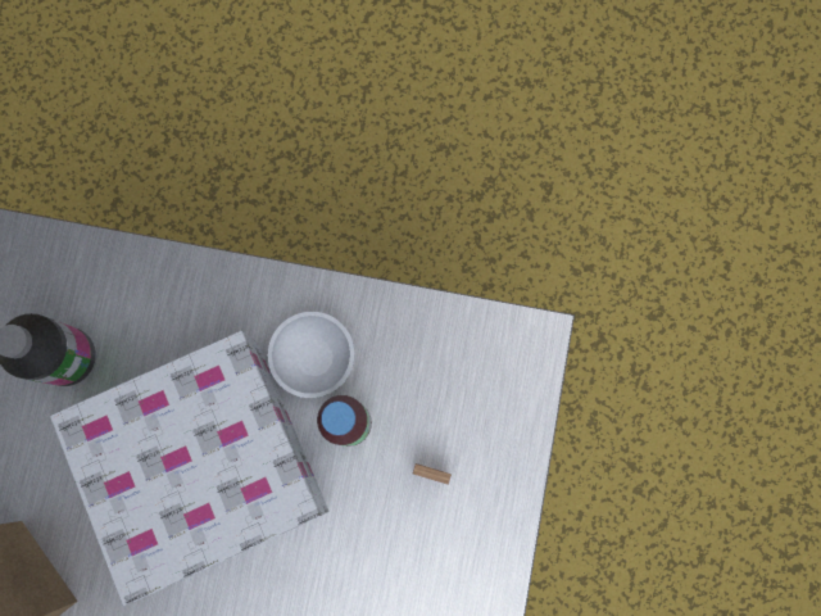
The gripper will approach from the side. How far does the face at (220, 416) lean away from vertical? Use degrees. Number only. 90
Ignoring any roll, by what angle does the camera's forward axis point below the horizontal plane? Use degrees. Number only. 81
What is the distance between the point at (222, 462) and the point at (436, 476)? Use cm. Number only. 21
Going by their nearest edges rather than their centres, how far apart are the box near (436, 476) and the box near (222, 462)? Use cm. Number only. 9
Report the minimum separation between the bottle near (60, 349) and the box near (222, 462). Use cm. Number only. 4
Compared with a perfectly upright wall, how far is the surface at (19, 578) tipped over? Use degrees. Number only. 0
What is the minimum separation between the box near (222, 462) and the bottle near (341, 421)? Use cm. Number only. 3
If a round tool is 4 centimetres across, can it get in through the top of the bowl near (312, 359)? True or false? true
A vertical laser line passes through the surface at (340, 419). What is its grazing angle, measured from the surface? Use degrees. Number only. 90
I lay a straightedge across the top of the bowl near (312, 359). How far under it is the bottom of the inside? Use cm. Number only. 3
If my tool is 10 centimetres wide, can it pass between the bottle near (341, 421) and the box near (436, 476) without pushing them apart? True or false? false
